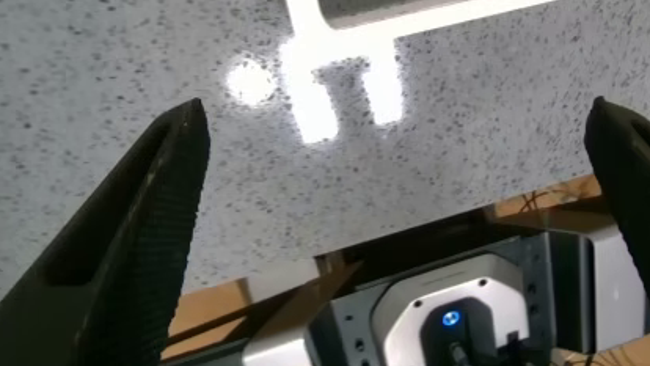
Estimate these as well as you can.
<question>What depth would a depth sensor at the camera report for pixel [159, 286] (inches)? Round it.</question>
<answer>~4 inches</answer>
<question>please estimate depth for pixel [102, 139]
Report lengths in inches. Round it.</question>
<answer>~11 inches</answer>
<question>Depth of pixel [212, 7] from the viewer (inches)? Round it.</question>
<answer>~10 inches</answer>
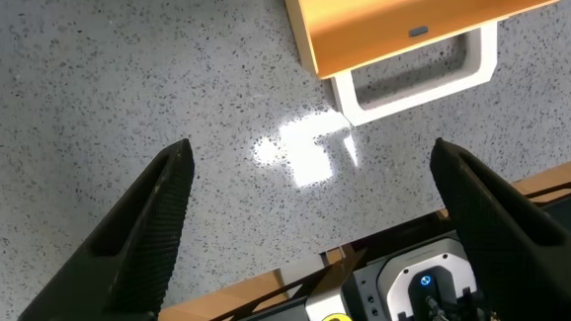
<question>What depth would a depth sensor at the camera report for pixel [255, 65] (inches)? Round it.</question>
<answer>~11 inches</answer>
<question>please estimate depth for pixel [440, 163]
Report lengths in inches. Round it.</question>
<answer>~4 inches</answer>
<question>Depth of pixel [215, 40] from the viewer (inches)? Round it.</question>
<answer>~11 inches</answer>
